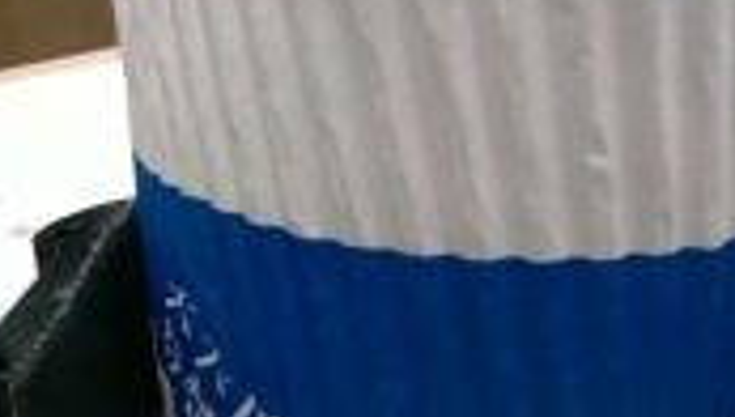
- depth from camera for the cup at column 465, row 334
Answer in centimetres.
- 7.0 centimetres
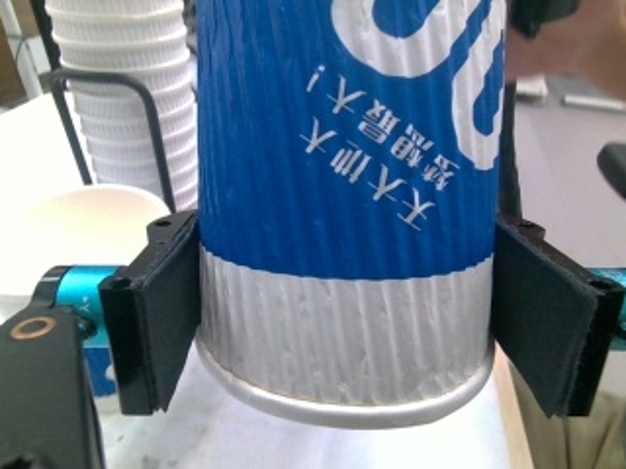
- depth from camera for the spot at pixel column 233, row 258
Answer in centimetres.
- 7.8 centimetres
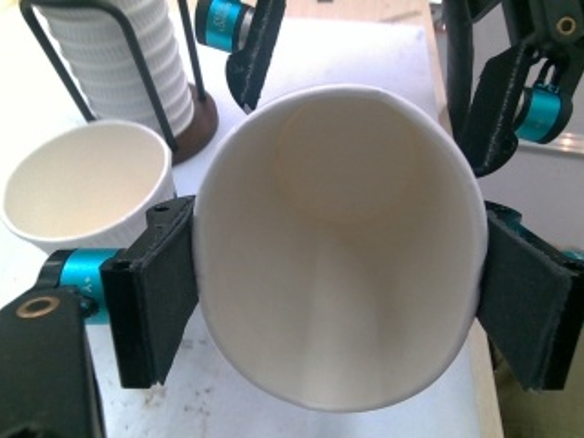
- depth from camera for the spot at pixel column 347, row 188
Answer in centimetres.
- 14.5 centimetres
